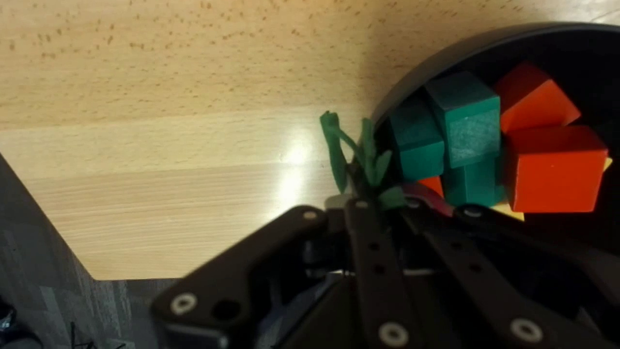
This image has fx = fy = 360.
Question: does pixel (55, 76) exceed 30 centimeters in distance from the camera
(Y/N)
Answer: N

Question: Is pixel (322, 243) out past 6 centimeters from the camera? (Y/N)
Answer: Y

Question: At what distance from the camera does pixel (116, 17) appear?
Answer: Approximately 21.1 centimeters.

